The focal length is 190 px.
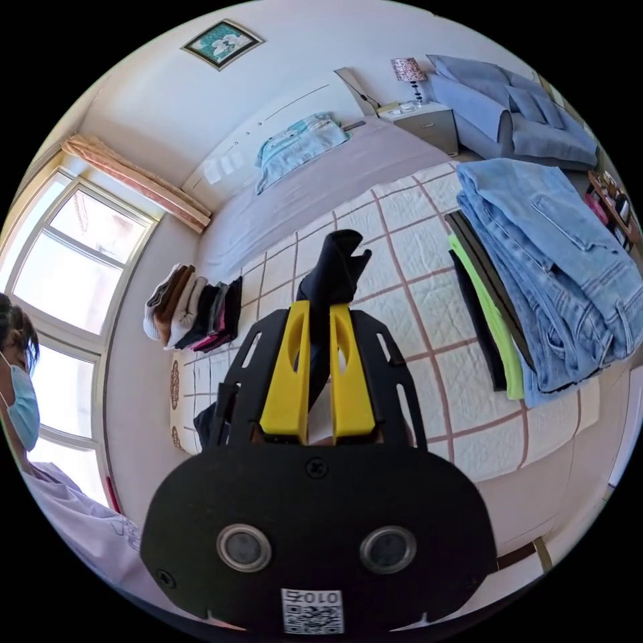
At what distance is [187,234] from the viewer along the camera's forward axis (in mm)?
1786

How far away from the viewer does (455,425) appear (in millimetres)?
336

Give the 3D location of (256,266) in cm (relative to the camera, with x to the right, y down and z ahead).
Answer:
(-35.9, -32.8, 95.2)

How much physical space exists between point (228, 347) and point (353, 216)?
0.841 meters

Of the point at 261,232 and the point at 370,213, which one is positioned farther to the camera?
the point at 261,232

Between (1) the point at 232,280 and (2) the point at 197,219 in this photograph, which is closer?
(1) the point at 232,280

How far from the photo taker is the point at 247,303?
0.887 m

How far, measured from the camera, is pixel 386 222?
1.990 feet

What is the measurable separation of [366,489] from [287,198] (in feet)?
4.623

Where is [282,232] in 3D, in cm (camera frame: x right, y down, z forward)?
(-21.9, -52.3, 94.0)

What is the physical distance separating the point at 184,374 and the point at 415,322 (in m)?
1.412

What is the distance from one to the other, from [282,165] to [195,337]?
159.4 centimetres

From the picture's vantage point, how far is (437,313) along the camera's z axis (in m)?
0.441

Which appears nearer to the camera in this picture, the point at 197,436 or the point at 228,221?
the point at 197,436

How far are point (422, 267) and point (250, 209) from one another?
5.049 feet

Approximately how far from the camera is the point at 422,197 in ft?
1.811

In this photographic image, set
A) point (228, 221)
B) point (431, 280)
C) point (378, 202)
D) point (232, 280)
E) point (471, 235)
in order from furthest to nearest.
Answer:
1. point (228, 221)
2. point (232, 280)
3. point (378, 202)
4. point (431, 280)
5. point (471, 235)

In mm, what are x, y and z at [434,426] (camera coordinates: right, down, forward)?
(263, 234, 361)

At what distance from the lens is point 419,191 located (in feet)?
1.859

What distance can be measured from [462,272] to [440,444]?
17.18 inches

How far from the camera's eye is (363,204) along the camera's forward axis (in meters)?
0.695

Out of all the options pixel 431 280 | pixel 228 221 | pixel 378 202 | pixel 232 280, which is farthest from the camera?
pixel 228 221

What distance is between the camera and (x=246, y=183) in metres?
1.765
